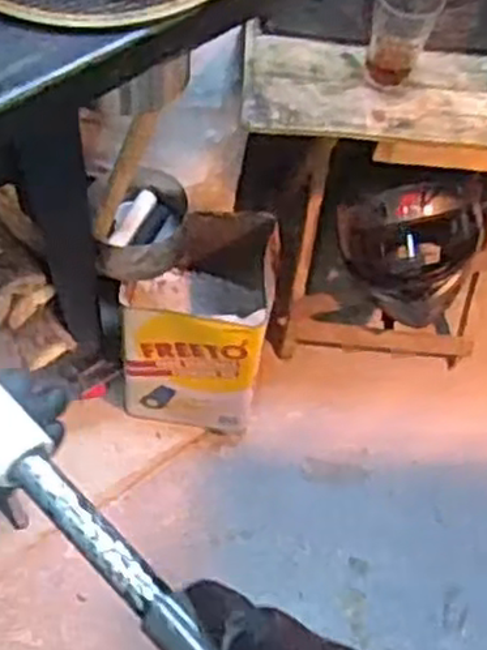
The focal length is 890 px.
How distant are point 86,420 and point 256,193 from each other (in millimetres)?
835

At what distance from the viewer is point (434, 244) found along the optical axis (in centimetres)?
165.4

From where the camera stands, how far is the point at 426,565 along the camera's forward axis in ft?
5.354

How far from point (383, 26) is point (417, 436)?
2.854ft

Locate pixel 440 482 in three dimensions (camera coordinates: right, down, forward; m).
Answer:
(0.375, 0.305, 1.728)

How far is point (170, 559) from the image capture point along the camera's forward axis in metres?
1.621

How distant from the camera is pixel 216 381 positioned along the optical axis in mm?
1570

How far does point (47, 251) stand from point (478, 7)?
689mm

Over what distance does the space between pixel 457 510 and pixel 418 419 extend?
213 mm

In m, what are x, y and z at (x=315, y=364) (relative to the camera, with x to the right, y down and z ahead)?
(0.143, 0.085, 1.834)

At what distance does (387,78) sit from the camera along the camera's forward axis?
50.15 inches

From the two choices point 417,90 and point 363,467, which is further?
point 363,467

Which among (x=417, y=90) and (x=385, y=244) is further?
(x=385, y=244)

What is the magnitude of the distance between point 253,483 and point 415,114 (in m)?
0.736

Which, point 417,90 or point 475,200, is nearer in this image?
point 417,90

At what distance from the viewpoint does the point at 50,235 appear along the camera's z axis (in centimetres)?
130.6

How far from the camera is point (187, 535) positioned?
5.376ft

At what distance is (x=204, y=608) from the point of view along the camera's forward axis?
14.67 inches

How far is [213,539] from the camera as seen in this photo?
1.633m

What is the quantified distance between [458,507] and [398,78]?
840 mm

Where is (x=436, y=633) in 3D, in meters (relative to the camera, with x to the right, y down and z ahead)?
(0.334, 0.537, 1.536)
